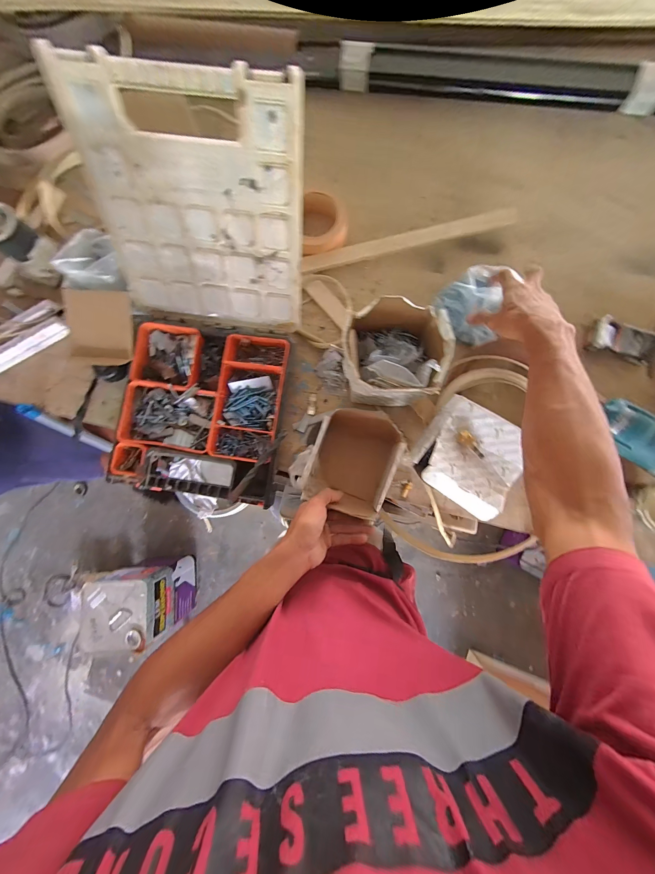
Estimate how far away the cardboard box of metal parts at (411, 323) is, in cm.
50.3
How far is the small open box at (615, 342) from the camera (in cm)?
53.8
